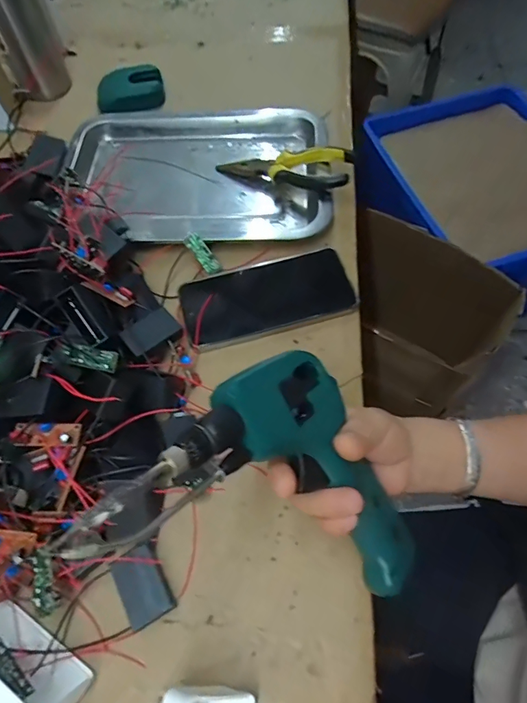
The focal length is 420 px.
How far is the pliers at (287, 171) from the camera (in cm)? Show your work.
Opposite edges: (220, 164), (353, 164)
Physical size across the view ≈ 15.1 cm
Size in the image = 353 − 220 = 133 px
Distance = focal length × physical size ÷ size in the image = 420 × 15.1 ÷ 133 = 47.7 cm
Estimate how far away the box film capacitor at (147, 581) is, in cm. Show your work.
Opposite edges: (129, 553), (156, 620)
Physical size across the view ≈ 5.1 cm
Size in the image = √((156 − 129)² + (620 − 553)²) = 72 px
Distance = focal length × physical size ÷ size in the image = 420 × 5.1 ÷ 72 = 29.8 cm
